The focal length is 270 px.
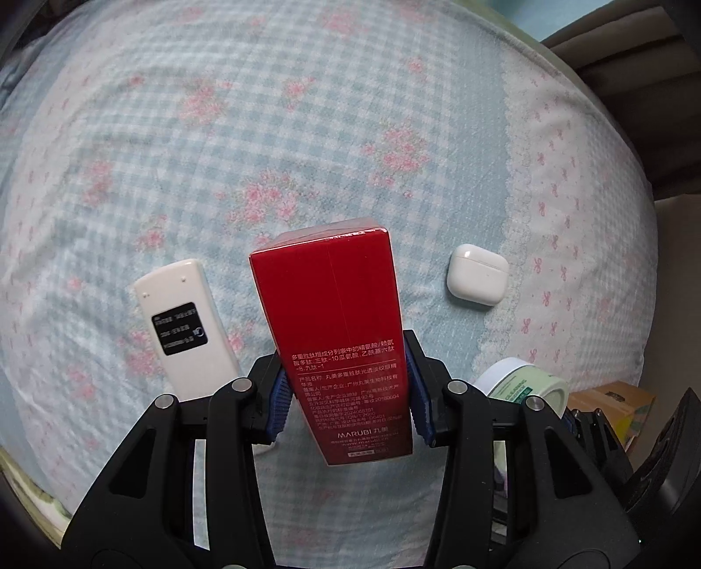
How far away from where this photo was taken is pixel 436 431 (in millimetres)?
78

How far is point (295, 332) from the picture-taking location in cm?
9.7

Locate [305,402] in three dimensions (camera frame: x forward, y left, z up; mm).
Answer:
(106, 20, -48)

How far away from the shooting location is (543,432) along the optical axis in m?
0.065

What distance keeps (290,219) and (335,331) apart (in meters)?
0.117

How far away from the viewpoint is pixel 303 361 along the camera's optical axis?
0.101 m

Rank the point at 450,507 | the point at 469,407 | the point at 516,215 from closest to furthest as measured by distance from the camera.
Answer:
the point at 450,507 < the point at 469,407 < the point at 516,215

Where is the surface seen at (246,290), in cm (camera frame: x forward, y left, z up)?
(18.3, 7.6, 0.1)

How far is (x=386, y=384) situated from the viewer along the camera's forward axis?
104 millimetres

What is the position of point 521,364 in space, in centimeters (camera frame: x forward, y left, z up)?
(21.1, -16.3, -6.9)

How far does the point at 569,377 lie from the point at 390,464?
27.8 cm

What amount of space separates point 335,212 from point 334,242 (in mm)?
115

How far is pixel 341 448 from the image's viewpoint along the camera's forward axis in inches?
4.40

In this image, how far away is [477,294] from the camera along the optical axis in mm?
205

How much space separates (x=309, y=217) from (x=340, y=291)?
0.375 ft

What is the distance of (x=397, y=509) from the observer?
24.0cm

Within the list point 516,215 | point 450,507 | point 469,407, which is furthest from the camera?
point 516,215

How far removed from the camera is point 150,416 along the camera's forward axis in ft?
0.220

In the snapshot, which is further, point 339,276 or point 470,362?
point 470,362

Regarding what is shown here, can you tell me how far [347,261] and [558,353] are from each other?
1.057ft

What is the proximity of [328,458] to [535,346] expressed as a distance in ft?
0.817

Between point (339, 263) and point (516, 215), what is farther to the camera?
point (516, 215)

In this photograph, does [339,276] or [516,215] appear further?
[516,215]
